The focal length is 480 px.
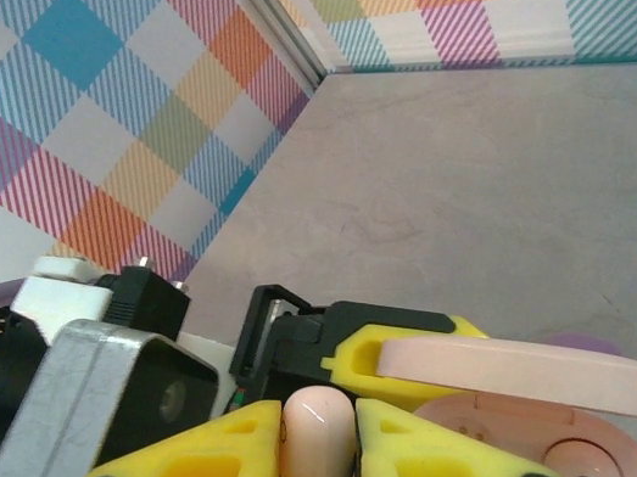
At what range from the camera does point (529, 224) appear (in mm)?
450

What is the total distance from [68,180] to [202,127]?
0.691ft

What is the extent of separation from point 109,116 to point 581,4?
1.877ft

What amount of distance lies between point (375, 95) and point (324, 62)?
166 millimetres

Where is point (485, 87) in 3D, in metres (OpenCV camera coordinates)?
(0.201, -0.183, 0.581)

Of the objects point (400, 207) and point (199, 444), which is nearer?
point (199, 444)

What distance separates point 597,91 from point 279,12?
1.575 ft

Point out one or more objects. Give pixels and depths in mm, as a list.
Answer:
- open case (536, 439): 105 mm

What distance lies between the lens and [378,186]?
23.10 inches

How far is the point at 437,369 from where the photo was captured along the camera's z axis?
9.0cm

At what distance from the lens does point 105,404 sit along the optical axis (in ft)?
0.299

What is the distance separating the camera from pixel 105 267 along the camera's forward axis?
0.676 meters

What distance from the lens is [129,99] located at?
2.139 feet

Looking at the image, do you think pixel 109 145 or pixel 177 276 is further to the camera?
pixel 177 276

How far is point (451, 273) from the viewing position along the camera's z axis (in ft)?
1.530

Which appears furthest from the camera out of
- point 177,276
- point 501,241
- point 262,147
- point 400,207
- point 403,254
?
point 262,147

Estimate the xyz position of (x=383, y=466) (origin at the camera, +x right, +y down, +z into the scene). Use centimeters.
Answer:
(0.9, 3.1, 6.5)

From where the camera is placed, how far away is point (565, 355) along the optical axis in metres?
0.081
